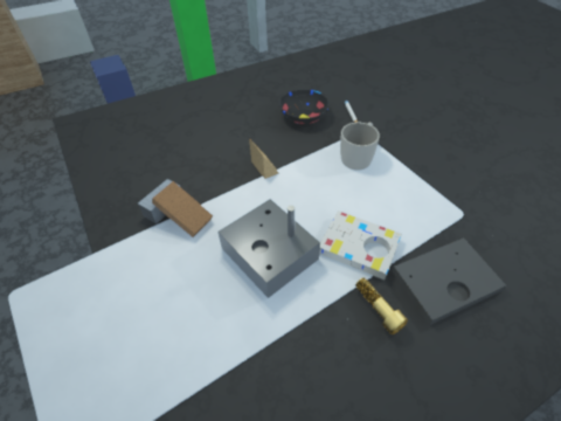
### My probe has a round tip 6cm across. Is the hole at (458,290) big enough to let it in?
no

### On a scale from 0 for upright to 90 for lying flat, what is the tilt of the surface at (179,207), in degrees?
about 65 deg

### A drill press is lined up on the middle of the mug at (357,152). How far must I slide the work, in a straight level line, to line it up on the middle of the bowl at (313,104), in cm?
about 17cm

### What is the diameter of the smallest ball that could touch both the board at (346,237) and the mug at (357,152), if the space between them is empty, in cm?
about 12cm

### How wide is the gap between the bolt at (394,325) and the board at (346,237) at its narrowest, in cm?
about 2cm

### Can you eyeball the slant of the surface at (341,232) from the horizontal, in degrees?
about 0 deg

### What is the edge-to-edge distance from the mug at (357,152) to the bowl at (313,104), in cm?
about 8cm

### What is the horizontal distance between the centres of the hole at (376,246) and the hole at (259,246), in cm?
about 18cm

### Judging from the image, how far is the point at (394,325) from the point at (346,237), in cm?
about 16cm

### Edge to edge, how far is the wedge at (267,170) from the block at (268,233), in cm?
about 9cm

